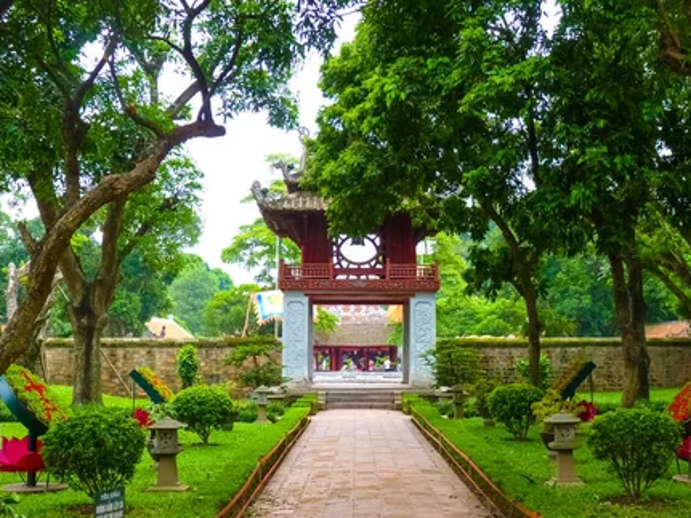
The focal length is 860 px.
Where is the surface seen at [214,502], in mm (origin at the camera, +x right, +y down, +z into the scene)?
(-1084, 2015, 7149)

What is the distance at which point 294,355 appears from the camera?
23767mm

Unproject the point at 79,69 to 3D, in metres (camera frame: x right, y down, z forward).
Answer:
(-3.69, -2.63, 12.18)

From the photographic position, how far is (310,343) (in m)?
24.2

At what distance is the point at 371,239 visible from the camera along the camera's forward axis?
2470cm

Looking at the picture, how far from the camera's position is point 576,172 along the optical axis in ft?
36.6

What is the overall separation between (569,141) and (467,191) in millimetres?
1875

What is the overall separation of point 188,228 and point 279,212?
259 centimetres

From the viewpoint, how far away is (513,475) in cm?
813

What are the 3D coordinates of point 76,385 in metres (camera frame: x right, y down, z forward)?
(-4.46, 2.11, 14.49)

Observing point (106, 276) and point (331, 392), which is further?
point (331, 392)

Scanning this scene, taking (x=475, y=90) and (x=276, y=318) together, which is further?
(x=276, y=318)

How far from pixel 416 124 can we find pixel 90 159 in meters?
4.82

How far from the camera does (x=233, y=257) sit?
101 feet

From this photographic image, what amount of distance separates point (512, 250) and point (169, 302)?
2562cm

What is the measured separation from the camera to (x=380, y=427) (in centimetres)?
1678

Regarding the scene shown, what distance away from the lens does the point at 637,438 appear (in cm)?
709

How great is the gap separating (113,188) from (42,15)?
3231 mm

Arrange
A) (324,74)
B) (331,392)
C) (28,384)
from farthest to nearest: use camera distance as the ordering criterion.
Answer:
(331,392) → (324,74) → (28,384)

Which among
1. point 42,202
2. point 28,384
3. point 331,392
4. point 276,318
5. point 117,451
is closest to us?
point 117,451

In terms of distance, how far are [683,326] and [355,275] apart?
16913mm

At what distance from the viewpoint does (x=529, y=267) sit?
45.5 ft
